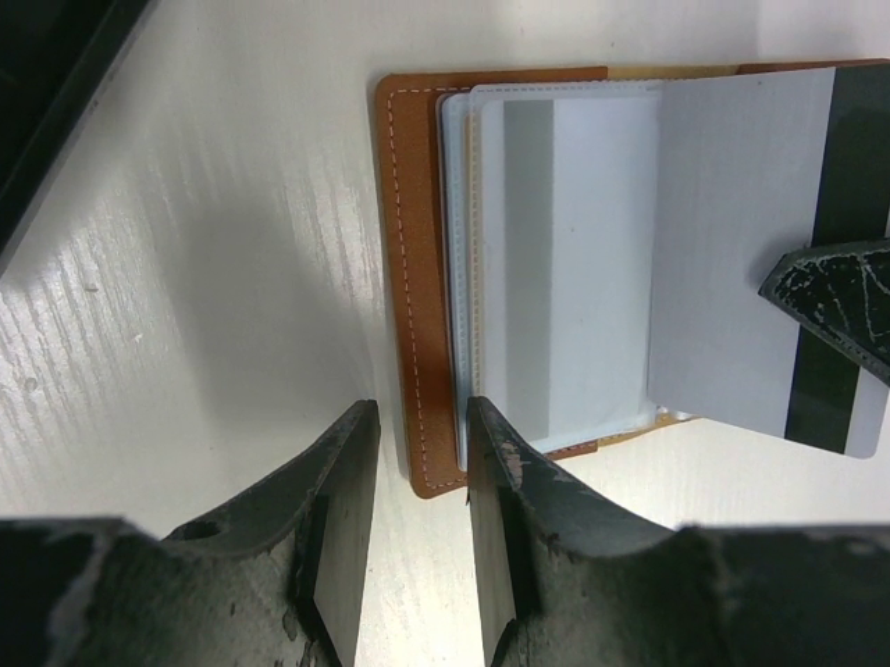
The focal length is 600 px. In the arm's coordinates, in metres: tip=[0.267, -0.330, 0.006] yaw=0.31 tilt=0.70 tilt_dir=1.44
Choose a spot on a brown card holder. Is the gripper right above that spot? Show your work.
Brown card holder: at (409, 93)
Where the gripper would land: (417, 410)
Gap right in the picture ≈ -0.001 m
Gap up in the picture ≈ 0.074 m
Picture right, in the arm's axes = (cos(yaw), sin(yaw)) = (cos(0.31), sin(0.31)) = (0.952, 0.305)
Picture up, in the arm's axes = (-sin(yaw), cos(yaw)) = (-0.305, 0.952)
Move = gap right × picture right + gap up × picture up = -0.001 × (0.952, 0.305) + 0.074 × (-0.305, 0.952) = (-0.024, 0.070) m
Target = tip + move = (0.267, -0.330) + (-0.024, 0.070) = (0.243, -0.260) m
Distance to move = √((-0.024)² + 0.070²) = 0.074 m
Lined up (within 0.02 m)? 0.074 ≥ 0.02, so no
